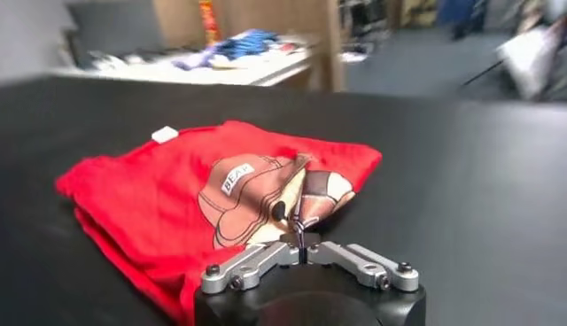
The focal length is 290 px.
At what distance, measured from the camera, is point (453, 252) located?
192 millimetres

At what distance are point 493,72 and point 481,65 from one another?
0.694ft

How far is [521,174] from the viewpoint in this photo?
0.231m

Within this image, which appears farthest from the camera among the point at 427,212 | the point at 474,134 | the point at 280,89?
the point at 280,89

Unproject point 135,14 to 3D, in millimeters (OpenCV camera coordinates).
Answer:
(-661, -679, 1279)

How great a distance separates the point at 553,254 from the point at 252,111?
450 mm

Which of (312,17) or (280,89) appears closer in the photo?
(280,89)

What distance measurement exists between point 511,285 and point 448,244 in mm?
40

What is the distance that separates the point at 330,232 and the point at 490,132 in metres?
0.195

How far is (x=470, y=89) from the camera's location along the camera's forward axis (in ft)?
7.250

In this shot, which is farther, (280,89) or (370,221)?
(280,89)

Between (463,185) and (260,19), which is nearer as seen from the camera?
(463,185)

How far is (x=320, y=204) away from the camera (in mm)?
241

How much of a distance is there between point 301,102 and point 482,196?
0.343 meters

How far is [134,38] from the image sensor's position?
1.304 meters

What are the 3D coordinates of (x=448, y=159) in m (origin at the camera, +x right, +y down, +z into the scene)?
(0.155, -0.008, 0.274)

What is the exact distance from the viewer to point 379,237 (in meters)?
0.219

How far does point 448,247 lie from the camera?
0.195 meters

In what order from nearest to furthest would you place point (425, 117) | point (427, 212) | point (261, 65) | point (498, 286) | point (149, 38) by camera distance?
point (498, 286), point (427, 212), point (425, 117), point (261, 65), point (149, 38)

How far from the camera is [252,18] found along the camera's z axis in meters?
1.421

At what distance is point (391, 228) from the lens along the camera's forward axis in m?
0.223

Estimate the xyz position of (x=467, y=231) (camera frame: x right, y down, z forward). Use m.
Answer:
(0.127, 0.045, 0.202)

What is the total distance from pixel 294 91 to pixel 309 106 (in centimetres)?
10.0
